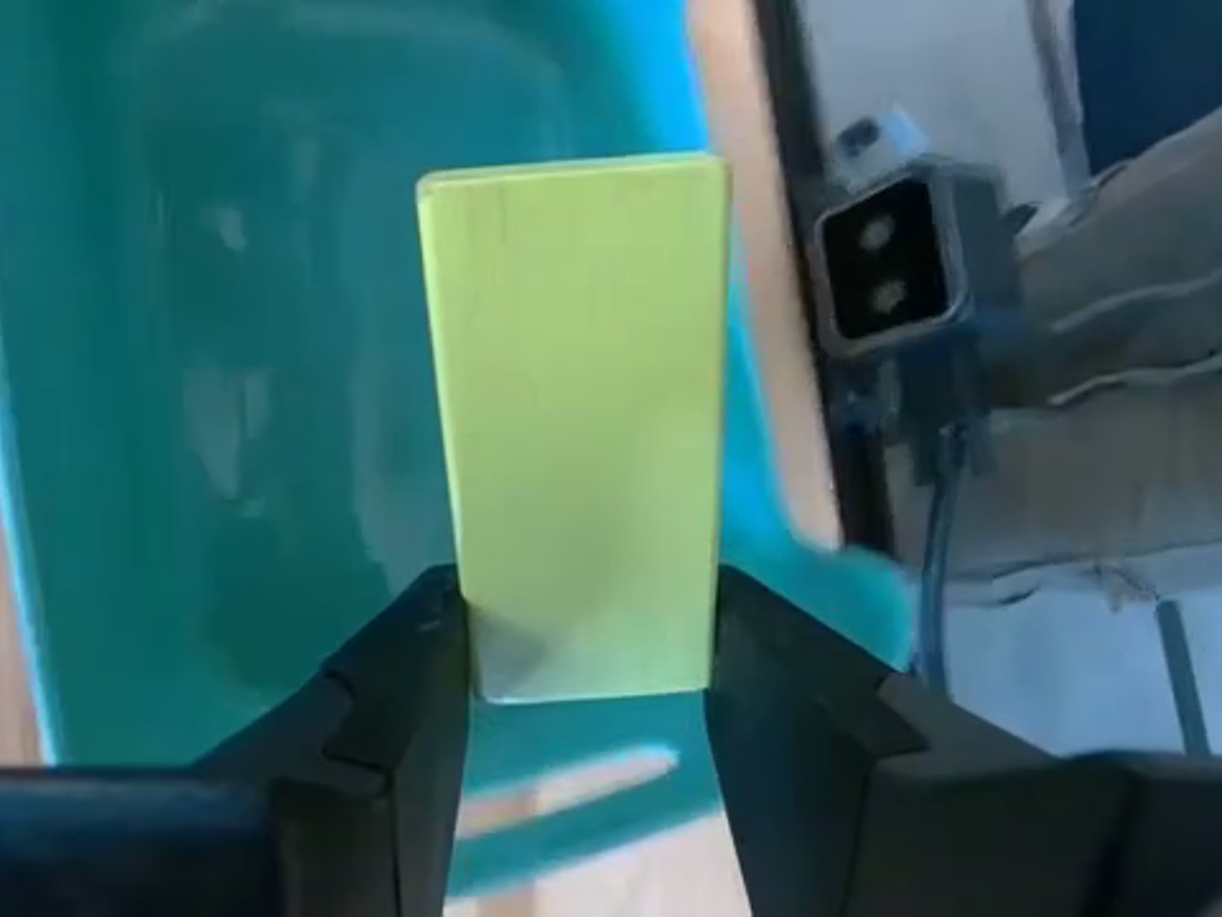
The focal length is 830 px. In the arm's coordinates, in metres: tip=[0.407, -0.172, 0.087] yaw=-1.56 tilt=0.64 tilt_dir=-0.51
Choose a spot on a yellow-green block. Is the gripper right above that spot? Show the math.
Yellow-green block: pixel (574, 421)
Spot straight below the gripper: (586, 610)
Offset right in the image ≈ -0.013 m
Offset up in the image ≈ 0.019 m
Image right, in the arm's axes = (cos(yaw), sin(yaw)) = (cos(-1.56), sin(-1.56)) = (0.011, -1.000)
Image up, in the arm's axes = (-sin(yaw), cos(yaw)) = (1.000, 0.011)
Move = offset right × image right + offset up × image up = -0.013 × (0.011, -1.000) + 0.019 × (1.000, 0.011) = (0.019, 0.013) m
Target = tip + move = (0.407, -0.172) + (0.019, 0.013) = (0.426, -0.159) m
Distance to move = √(0.019² + 0.013²) = 0.023 m
Lined up (within 0.02 m)? 0.023 ≥ 0.02, so no
